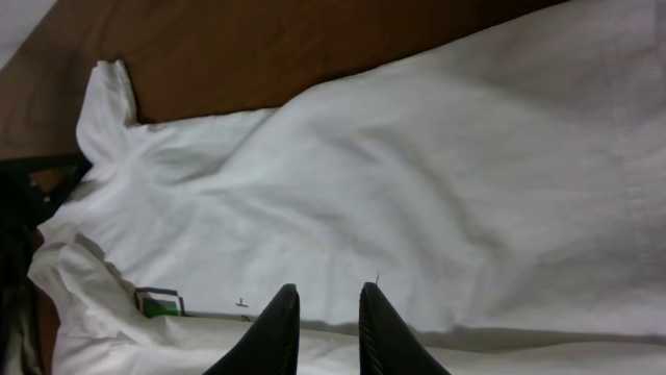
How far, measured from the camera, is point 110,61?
369 millimetres

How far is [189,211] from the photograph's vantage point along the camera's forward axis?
31.5 cm

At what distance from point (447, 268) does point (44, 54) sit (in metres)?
0.551

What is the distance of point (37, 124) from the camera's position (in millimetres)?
462

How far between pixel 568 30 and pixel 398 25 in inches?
3.70

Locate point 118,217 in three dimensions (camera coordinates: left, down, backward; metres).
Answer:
(0.238, 0.035, -0.376)

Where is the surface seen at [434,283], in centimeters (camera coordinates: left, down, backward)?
(-6.6, 6.2, -21.3)

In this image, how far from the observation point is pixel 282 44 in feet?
0.854

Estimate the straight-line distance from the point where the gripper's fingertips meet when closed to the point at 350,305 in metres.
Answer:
0.157

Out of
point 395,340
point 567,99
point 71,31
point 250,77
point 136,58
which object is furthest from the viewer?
point 71,31

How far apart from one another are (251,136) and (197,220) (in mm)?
100

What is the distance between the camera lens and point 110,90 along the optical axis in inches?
13.82

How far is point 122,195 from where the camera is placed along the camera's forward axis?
37.1 cm

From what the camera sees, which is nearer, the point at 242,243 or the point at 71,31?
the point at 242,243

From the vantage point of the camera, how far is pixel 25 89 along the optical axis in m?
0.472

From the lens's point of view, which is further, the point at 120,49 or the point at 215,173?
the point at 120,49

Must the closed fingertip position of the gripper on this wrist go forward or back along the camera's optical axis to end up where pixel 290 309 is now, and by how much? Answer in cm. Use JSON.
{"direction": "back", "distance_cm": 1.9}

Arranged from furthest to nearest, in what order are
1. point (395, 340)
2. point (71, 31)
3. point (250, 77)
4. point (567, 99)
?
1. point (71, 31)
2. point (250, 77)
3. point (567, 99)
4. point (395, 340)

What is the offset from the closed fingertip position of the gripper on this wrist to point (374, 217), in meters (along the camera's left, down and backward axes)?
(-0.030, -0.014, -0.135)

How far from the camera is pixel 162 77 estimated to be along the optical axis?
1.081 ft

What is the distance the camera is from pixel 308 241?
0.256 m

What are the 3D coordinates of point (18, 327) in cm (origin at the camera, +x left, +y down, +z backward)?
(44.9, 20.4, -48.3)

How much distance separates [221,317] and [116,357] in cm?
18.5

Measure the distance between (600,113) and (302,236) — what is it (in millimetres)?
197

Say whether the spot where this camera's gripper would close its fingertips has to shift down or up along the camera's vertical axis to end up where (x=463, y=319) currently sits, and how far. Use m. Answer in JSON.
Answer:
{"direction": "down", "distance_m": 0.047}

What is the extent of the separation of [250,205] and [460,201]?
16.4cm

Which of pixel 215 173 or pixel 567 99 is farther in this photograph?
pixel 215 173
